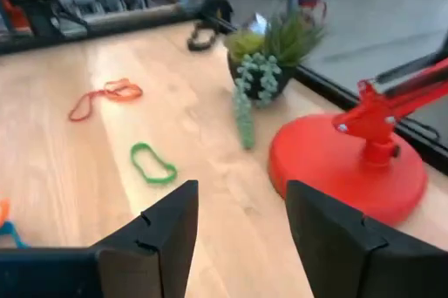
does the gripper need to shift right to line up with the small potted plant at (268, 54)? Yes
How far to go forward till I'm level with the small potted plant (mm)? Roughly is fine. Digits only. 273
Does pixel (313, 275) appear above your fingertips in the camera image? No
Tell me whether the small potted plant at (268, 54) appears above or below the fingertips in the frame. Above
